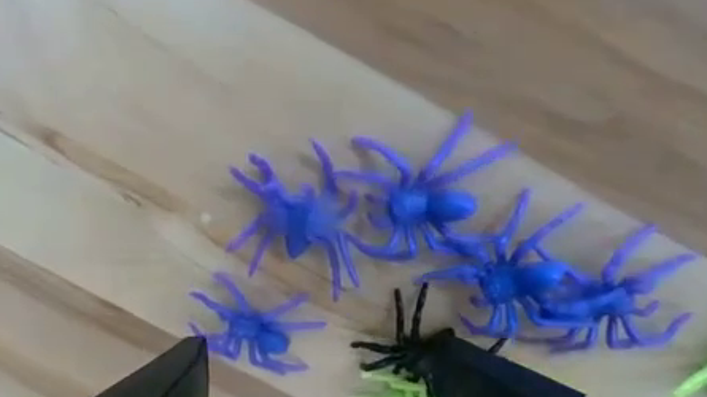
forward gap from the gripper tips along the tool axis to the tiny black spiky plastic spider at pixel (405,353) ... 0.3 inches
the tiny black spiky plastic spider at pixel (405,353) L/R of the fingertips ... Right
